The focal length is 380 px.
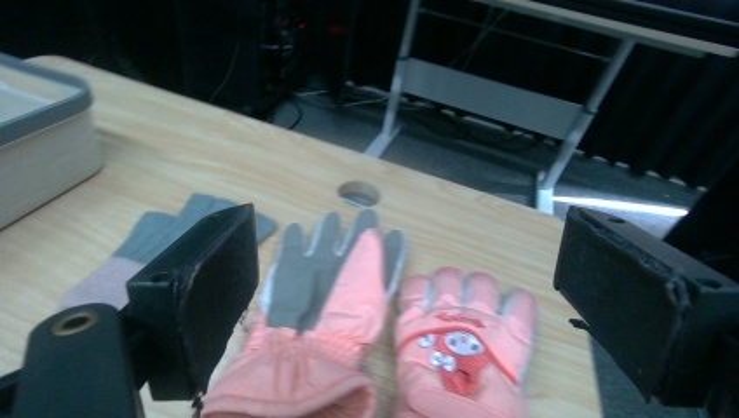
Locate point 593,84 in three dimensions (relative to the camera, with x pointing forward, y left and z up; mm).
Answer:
(1428, -858, 478)

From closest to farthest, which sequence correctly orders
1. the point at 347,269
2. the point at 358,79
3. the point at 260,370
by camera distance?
1. the point at 260,370
2. the point at 347,269
3. the point at 358,79

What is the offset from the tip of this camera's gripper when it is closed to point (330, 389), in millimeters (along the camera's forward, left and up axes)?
(97, 30, -92)

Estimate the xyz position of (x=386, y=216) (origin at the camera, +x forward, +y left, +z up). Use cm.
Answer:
(41.3, -2.0, -0.8)

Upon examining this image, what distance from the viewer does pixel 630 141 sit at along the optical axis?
1.849 m

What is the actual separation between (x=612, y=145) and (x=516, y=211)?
180.4cm

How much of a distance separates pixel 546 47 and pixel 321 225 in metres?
1.424

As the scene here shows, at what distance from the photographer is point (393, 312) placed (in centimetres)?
31.7

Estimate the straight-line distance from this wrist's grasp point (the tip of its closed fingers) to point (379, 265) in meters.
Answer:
0.176

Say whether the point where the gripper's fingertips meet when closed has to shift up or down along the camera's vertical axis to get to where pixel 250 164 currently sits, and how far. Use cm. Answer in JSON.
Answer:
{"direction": "up", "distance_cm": 6.2}

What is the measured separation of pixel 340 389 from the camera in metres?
0.210

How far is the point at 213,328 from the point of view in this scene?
0.073 m

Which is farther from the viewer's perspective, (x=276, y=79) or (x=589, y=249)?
(x=276, y=79)

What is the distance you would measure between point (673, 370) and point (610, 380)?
1159mm

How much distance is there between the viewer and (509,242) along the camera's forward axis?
16.25 inches

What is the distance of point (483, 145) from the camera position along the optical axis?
190.1 cm

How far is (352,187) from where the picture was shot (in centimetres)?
44.8

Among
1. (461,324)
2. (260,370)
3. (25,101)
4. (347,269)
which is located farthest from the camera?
(25,101)

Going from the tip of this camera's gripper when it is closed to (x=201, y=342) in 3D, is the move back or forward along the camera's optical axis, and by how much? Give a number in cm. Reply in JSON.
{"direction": "back", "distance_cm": 4.4}

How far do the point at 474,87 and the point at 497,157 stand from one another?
16.26 inches

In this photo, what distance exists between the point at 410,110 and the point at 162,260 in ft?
6.884

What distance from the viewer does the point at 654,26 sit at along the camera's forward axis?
0.958 m

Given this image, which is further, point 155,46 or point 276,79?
point 276,79

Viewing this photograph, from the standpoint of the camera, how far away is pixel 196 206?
1.205ft

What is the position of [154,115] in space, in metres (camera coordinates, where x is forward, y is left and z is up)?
(0.496, 0.282, 0.124)

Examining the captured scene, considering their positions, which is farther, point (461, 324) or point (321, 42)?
point (321, 42)

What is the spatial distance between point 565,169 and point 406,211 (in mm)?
1675
